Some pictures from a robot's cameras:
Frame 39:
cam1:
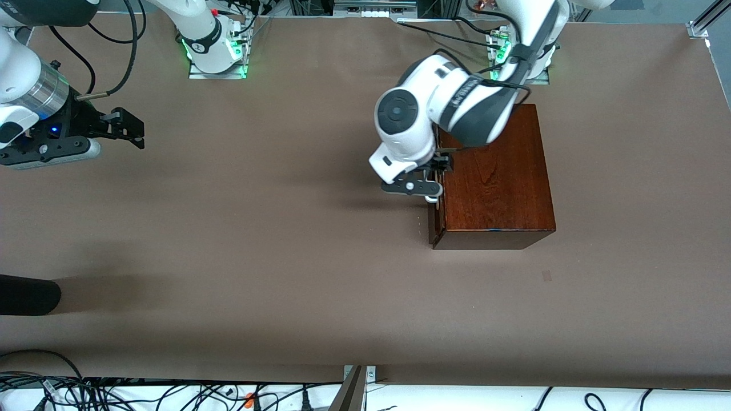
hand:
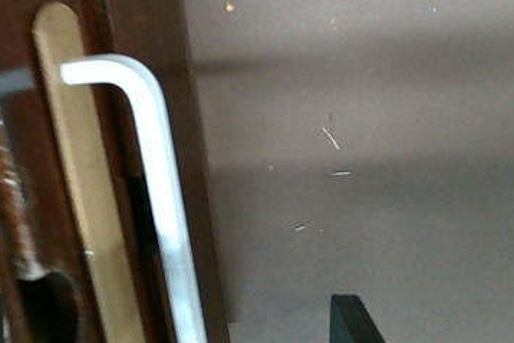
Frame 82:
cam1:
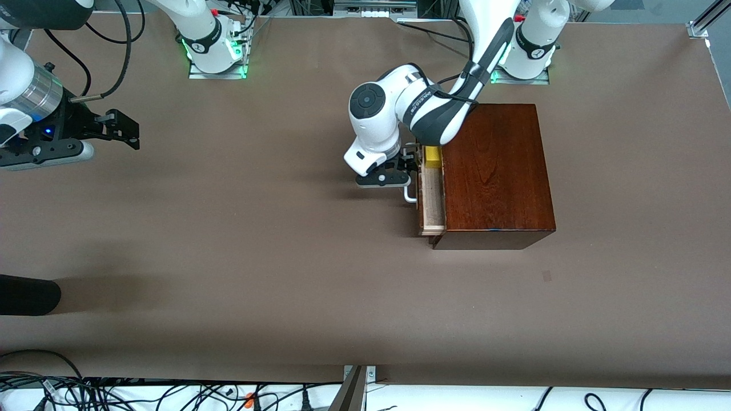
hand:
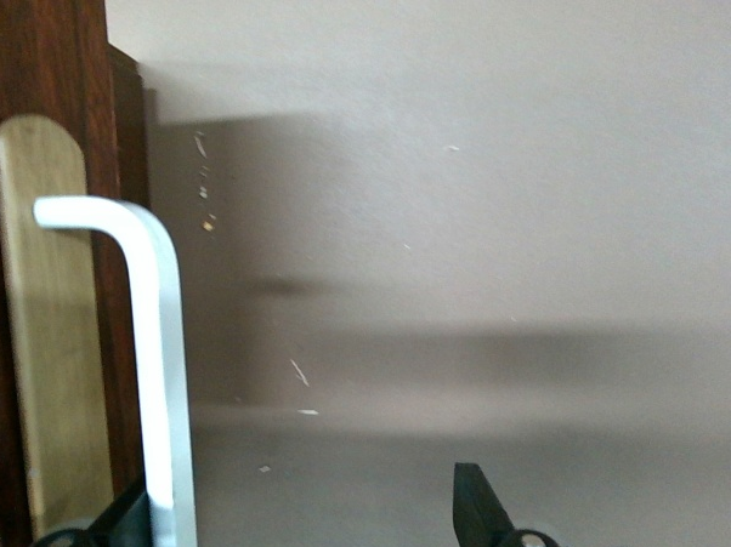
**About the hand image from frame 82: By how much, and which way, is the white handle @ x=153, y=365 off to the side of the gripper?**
0.038 meters to the left

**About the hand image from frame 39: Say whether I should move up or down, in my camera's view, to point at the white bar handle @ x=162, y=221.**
up

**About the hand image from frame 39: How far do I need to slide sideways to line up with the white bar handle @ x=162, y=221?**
0.004 meters to the left

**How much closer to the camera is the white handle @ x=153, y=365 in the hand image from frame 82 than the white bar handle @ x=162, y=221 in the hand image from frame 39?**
0.084 meters

